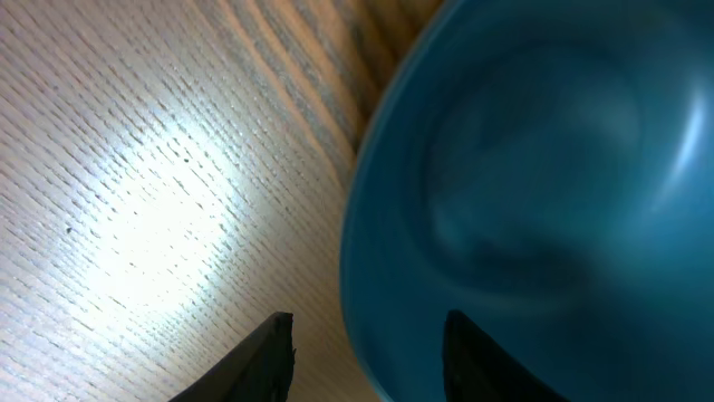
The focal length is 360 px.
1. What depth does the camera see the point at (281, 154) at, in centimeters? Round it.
The point at (281, 154) sits about 13 centimeters away.
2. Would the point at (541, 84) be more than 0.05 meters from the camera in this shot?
yep
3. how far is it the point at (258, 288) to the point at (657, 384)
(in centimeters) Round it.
16 centimeters or so.
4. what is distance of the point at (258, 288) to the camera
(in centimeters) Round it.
16 centimeters from the camera.
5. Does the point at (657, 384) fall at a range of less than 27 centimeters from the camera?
yep
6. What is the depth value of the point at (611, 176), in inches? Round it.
About 6 inches from the camera.
